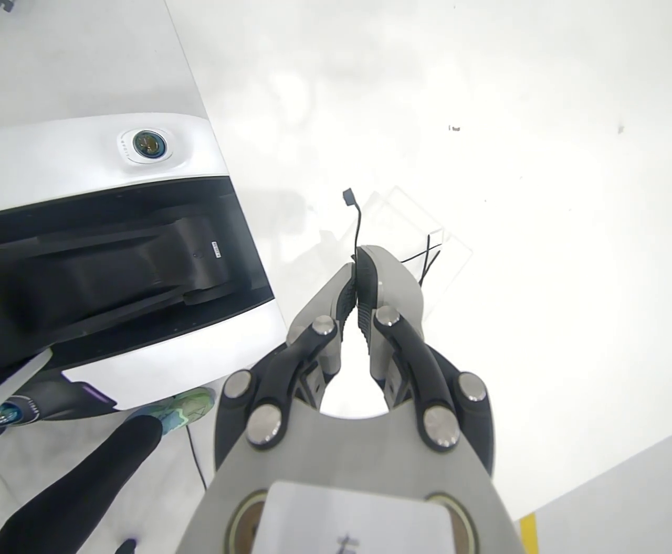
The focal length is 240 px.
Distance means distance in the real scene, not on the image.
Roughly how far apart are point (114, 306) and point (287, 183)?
1.649 ft

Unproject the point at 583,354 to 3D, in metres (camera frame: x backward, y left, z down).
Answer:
(-0.302, -0.292, 0.123)

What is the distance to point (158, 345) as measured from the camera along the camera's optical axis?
0.484m

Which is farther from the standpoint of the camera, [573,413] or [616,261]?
[573,413]

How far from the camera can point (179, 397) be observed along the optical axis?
806mm

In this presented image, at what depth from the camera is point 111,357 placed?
0.466m

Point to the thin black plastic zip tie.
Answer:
(359, 223)

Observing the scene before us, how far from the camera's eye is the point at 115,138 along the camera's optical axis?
0.418 m

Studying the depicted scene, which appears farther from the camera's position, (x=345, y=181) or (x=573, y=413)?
(x=573, y=413)

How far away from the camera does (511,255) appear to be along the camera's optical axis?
25.9cm

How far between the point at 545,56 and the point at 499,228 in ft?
0.566

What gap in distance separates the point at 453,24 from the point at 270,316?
56.3cm

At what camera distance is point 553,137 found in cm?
24.7

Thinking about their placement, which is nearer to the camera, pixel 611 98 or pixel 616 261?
pixel 611 98

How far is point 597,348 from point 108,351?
825mm

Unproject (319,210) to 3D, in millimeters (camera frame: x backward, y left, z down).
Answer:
(-212, 33, -44)

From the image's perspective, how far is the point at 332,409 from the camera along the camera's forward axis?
244 millimetres

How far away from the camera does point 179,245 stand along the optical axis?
1.768 feet
